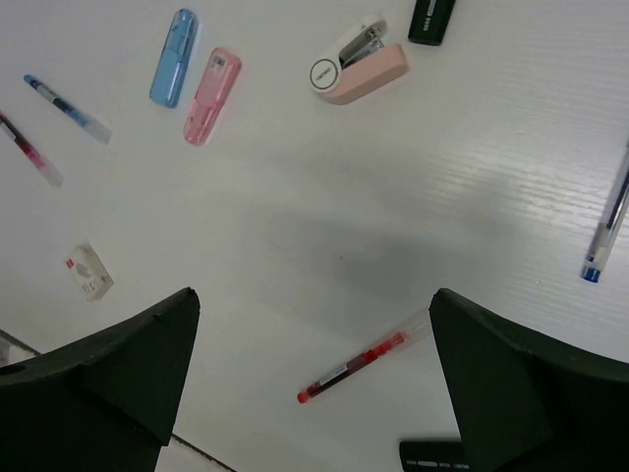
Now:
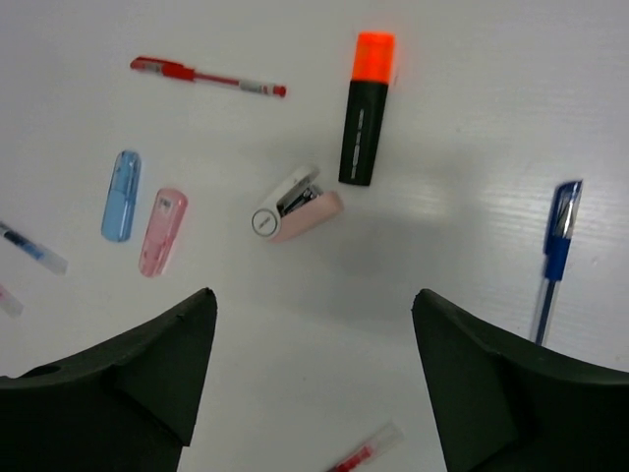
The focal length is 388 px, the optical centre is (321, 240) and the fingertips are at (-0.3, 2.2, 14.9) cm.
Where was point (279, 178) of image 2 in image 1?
[345, 29]
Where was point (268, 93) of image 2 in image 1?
out of view
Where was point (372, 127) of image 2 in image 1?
out of view
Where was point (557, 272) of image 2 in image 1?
out of view
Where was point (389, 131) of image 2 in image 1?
out of view
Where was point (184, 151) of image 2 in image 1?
[244, 10]
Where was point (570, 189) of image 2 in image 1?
out of view
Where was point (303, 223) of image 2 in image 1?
[364, 76]
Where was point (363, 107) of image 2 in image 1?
out of view
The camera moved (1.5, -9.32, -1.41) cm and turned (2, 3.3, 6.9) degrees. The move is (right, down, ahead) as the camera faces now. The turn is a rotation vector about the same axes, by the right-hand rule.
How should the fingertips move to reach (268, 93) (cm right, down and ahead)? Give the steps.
In image 1: out of view, so can't triangulate
Depth by eye ~ 30.4 cm
Right of the camera = (x - centre x) * depth / focal length = (268 - 321) * 30.4 / 388 = -4.2 cm
Down from the camera = (y - centre y) * depth / focal length = (93 - 240) * 30.4 / 388 = -11.5 cm
From the fingertips = (right, down, depth) - fingertips = (-4.2, -11.5, 30.4) - (-0.3, 2.2, 14.9) = (-3.9, -13.7, 15.5) cm
If I closed now, would that point be between the fingertips? no
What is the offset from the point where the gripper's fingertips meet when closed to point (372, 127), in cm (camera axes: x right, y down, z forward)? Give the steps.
In image 1: out of view, so can't triangulate
Depth by eye ~ 26.9 cm
Right of the camera = (x - centre x) * depth / focal length = (372 - 321) * 26.9 / 388 = 3.5 cm
Down from the camera = (y - centre y) * depth / focal length = (127 - 240) * 26.9 / 388 = -7.8 cm
From the fingertips = (right, down, depth) - fingertips = (3.5, -7.8, 26.9) - (-0.3, 2.2, 14.9) = (3.8, -10.0, 12.0) cm
If I closed now, would that point be between the fingertips? no
